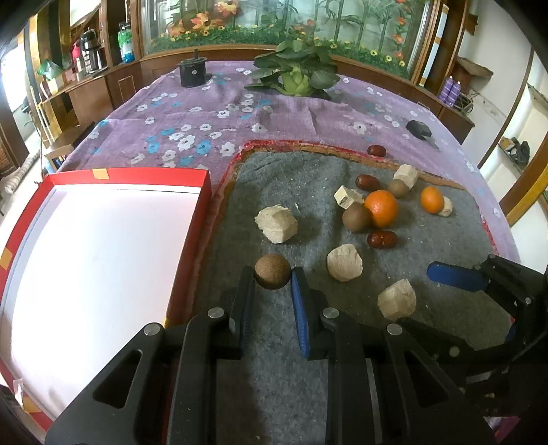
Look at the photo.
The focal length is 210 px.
Depth estimate for point (216, 191), please. (in cm) Return JSON.
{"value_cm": 18.9}
Find a small round brown fruit and give the pixel. Return JSON.
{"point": [272, 276]}
Which is nearer to us in this shot, point (297, 90) or point (228, 335)? Return JSON.
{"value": "point (228, 335)"}
Can you tell how far the red box at (103, 178) is from the camera, in cm? Return JSON.
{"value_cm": 17.2}
